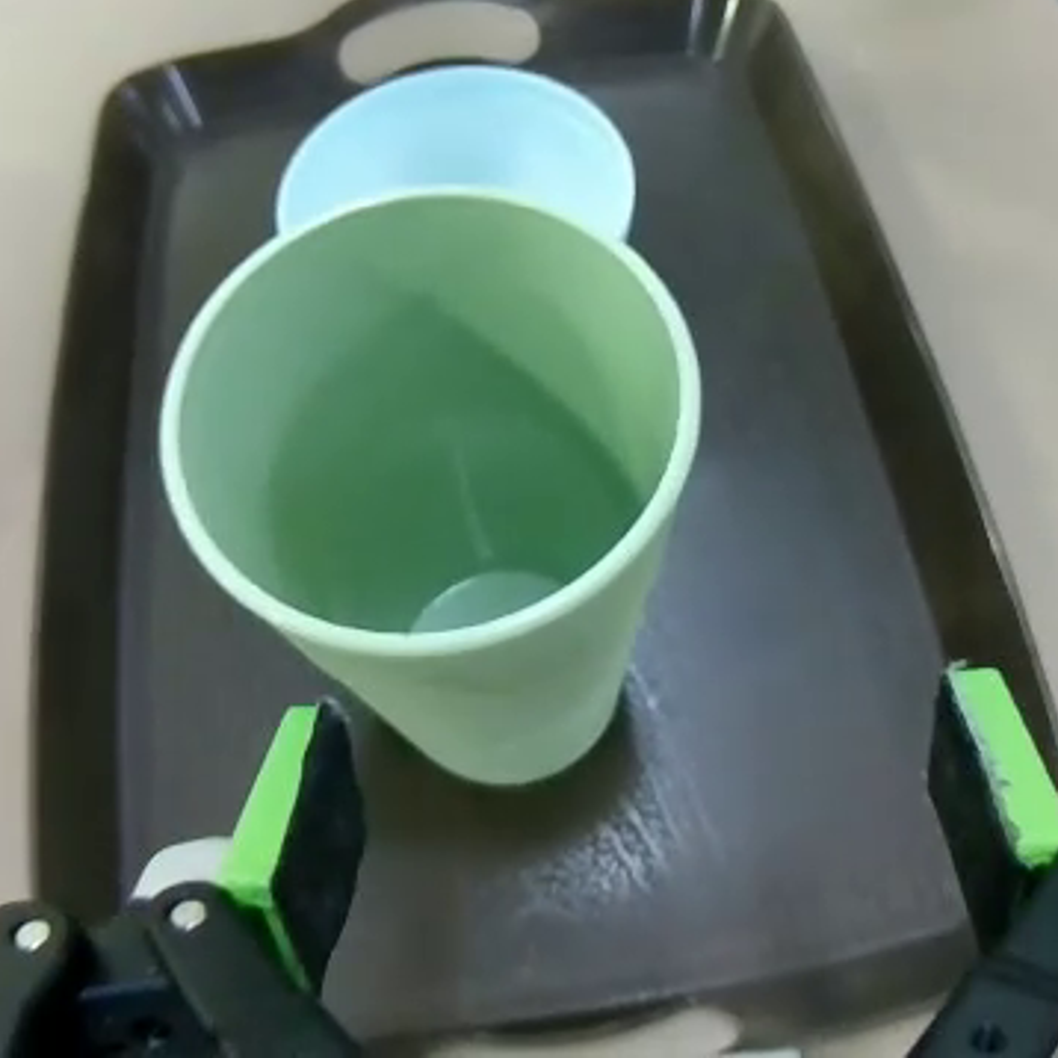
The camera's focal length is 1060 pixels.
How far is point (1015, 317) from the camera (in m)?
0.371
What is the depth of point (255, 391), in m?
0.191
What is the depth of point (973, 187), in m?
0.405
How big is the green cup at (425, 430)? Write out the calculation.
Real size ≈ 8.9 cm
Endpoints: (347, 687), (499, 193)
Size in the image = sqrt((499 - 347)^2 + (687 - 193)^2) = 517 px
